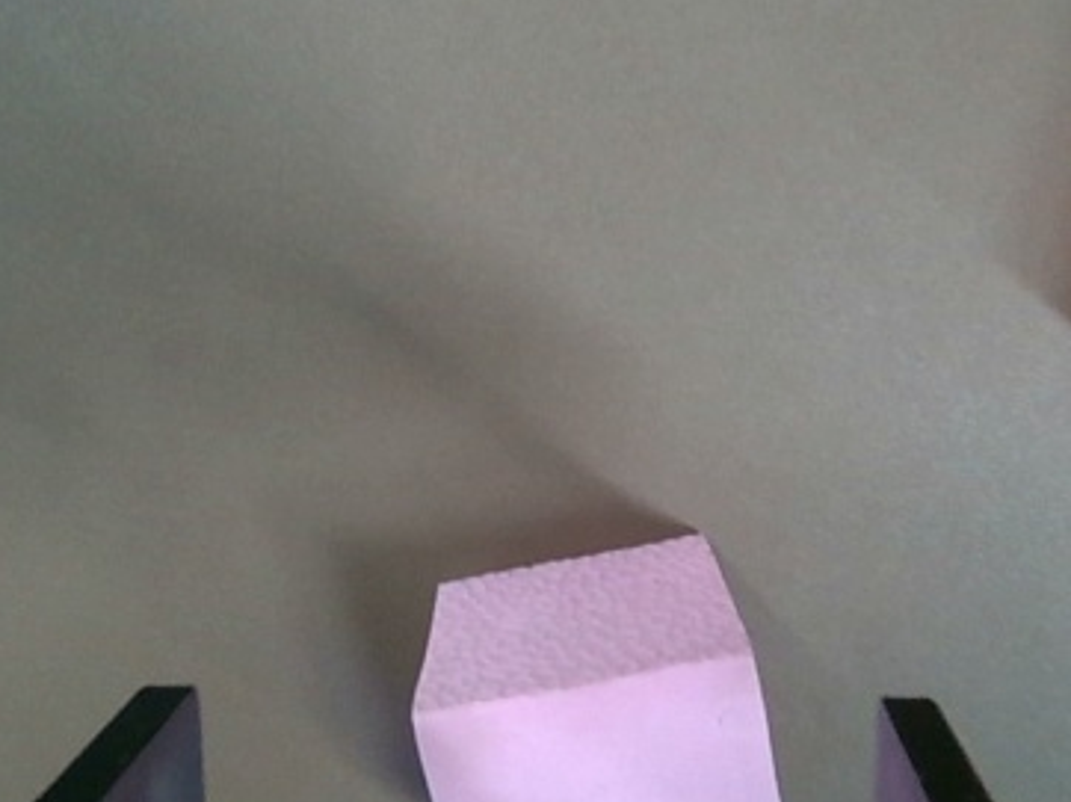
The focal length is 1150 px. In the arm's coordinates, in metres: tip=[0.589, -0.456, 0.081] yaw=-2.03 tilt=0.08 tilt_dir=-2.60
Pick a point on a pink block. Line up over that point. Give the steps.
Pink block: pixel (607, 770)
Spot straight below the gripper: (538, 622)
Error right in the image ≈ 0.012 m
Error up in the image ≈ -0.019 m
Image right, in the arm's axes = (cos(yaw), sin(yaw)) = (cos(-2.03), sin(-2.03)) = (-0.443, -0.896)
Image up, in the arm's axes = (-sin(yaw), cos(yaw)) = (0.896, -0.443)
Move = error right · image right + error up · image up = 0.012 · (-0.443, -0.896) + (-0.019) · (0.896, -0.443) = (-0.022, -0.002) m
New position = tip + move = (0.589, -0.456) + (-0.022, -0.002) = (0.567, -0.458) m
Length of the move = √((-0.022)² + (-0.002)²) = 0.022 m
Lined up before moving (within 0.02 m)? 0.022 ≥ 0.02, so no
